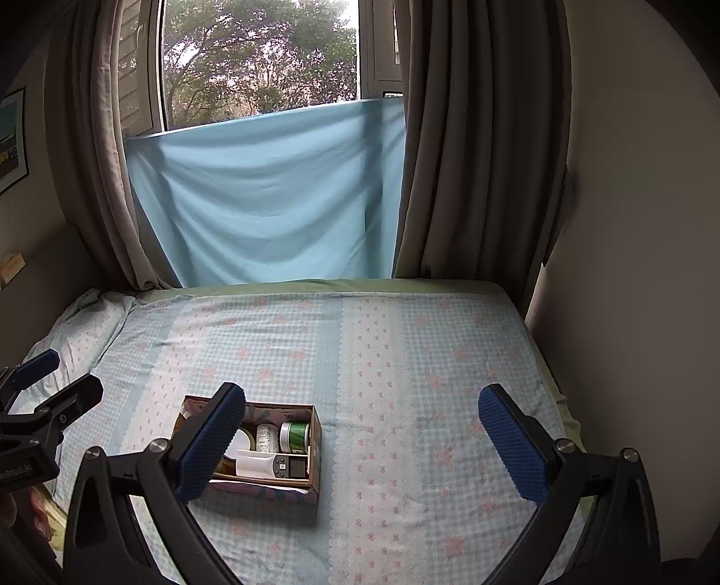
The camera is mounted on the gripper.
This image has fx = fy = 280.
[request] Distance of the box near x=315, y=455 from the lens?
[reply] 0.465 metres
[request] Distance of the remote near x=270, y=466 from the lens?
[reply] 0.457 metres
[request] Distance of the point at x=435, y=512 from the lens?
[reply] 0.420 metres
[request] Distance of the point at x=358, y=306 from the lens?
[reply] 0.879 metres
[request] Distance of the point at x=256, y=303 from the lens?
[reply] 0.898 metres
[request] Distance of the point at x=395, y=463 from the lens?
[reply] 0.512 metres
